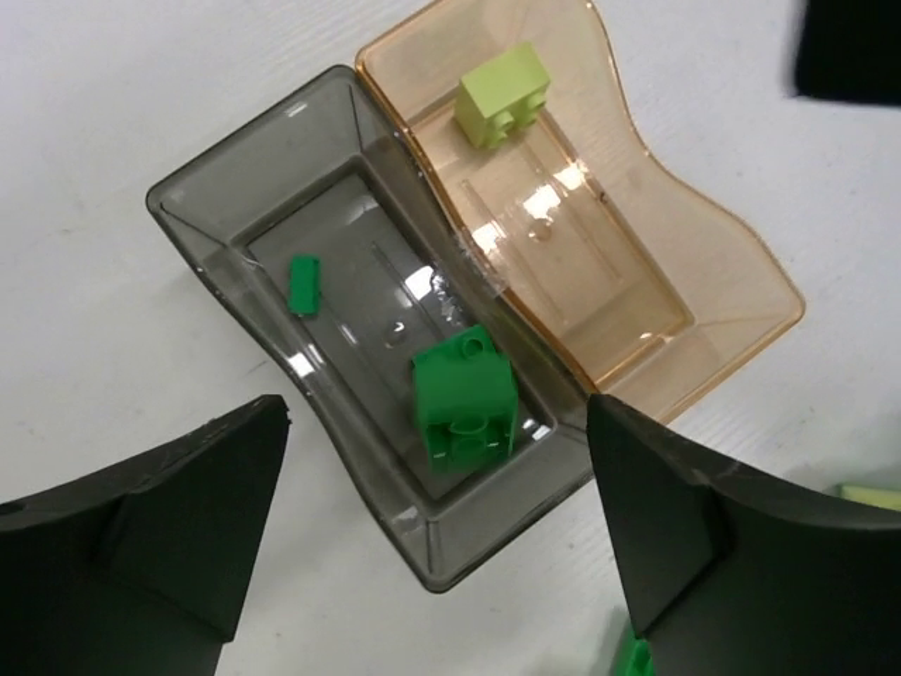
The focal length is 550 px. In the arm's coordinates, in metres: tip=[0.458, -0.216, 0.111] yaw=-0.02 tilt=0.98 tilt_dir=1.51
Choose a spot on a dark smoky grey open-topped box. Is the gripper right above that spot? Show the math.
Dark smoky grey open-topped box: at (317, 179)
Spot straight below the gripper: (430, 403)
Error right in the image ≈ -0.048 m
Error up in the image ≈ 0.095 m
Image right, in the arm's axes = (cos(yaw), sin(yaw)) = (cos(-0.02), sin(-0.02)) = (1.000, -0.020)
Image up, in the arm's axes = (-sin(yaw), cos(yaw)) = (0.020, 1.000)
Move = error right · image right + error up · image up = -0.048 · (1.000, -0.020) + 0.095 · (0.020, 1.000) = (-0.046, 0.096) m
Target = tip + move = (0.458, -0.216) + (-0.046, 0.096) = (0.412, -0.120) m
Distance to move = √((-0.046)² + 0.096²) = 0.106 m
Lined up (within 0.02 m)? 0.106 ≥ 0.02, so no
